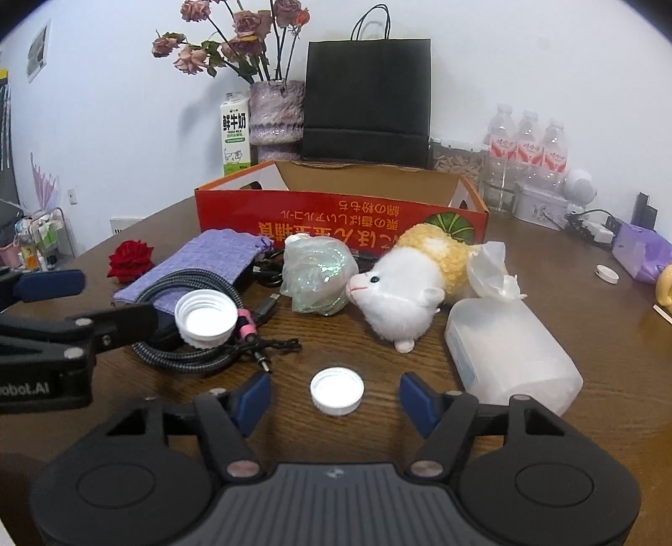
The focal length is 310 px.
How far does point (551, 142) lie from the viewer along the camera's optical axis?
48.2 centimetres

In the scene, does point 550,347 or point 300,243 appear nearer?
point 550,347

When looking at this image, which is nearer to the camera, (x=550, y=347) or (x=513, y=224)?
(x=550, y=347)

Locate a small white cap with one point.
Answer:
(337,391)

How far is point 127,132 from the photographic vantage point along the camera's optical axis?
831 millimetres

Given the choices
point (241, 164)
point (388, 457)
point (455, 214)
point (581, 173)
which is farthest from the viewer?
point (241, 164)

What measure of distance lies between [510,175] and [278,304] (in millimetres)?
521

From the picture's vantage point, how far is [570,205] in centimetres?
51.7

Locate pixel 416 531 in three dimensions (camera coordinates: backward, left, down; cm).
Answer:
(-3.9, -1.3, 3.7)

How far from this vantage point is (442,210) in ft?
0.868

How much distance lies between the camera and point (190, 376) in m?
0.190

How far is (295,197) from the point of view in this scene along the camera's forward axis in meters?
0.292

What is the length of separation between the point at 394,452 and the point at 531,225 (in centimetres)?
52.2

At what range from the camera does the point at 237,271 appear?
10.05 inches

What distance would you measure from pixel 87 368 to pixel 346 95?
0.627 m

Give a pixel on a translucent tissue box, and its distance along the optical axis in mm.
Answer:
(508,349), 157 mm

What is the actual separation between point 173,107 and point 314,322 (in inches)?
37.12

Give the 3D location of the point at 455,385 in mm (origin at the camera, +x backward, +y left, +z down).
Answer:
(-188, -77, 53)

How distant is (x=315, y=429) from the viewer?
16.2 cm
